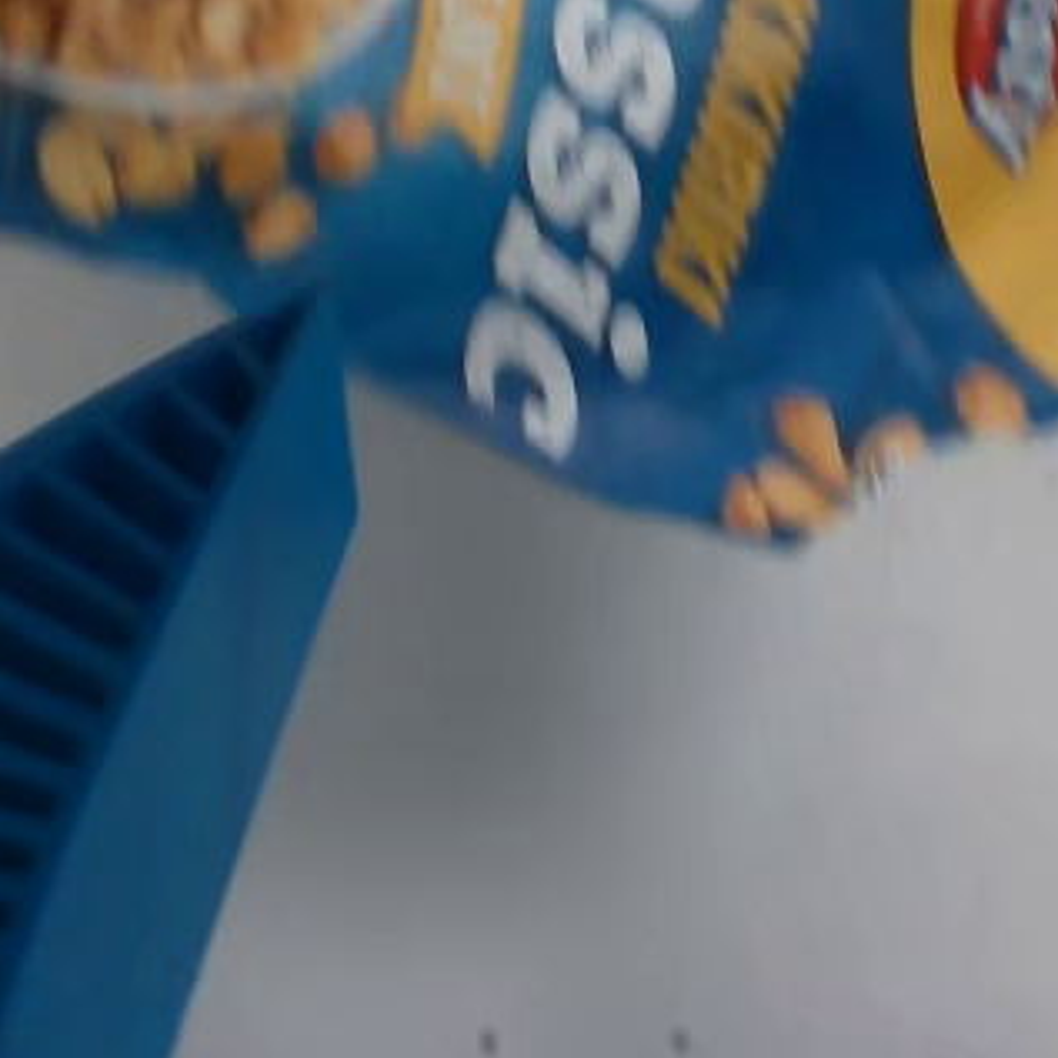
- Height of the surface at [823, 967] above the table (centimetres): 0.0
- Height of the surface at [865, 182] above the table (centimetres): 2.6
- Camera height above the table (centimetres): 29.9
